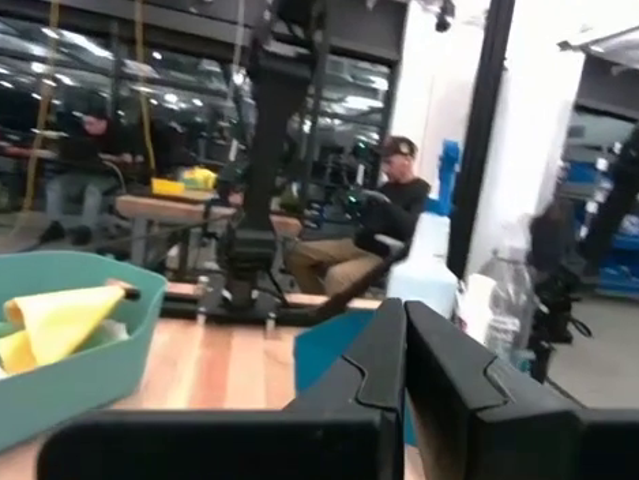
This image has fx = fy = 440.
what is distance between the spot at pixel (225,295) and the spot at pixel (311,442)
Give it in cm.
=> 73.7 centimeters
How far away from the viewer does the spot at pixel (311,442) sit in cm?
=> 3.5 centimeters
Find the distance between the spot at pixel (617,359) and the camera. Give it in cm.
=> 317.0 centimeters
